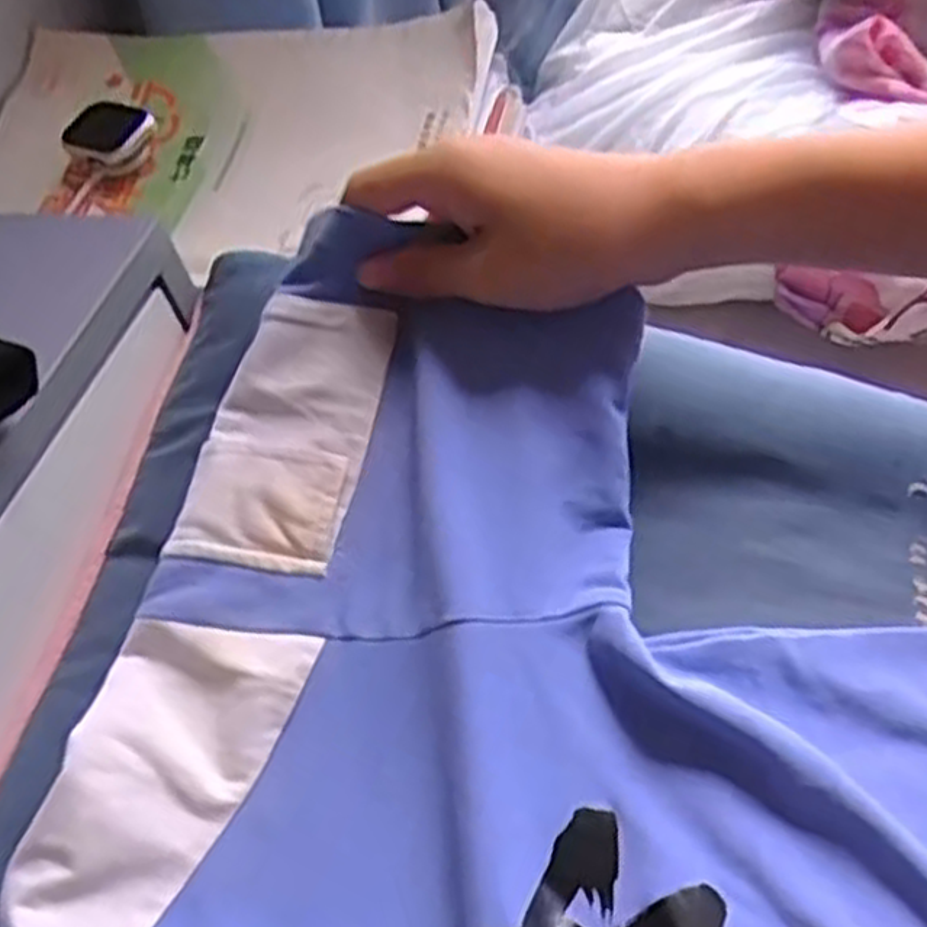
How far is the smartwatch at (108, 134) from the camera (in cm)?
57.6
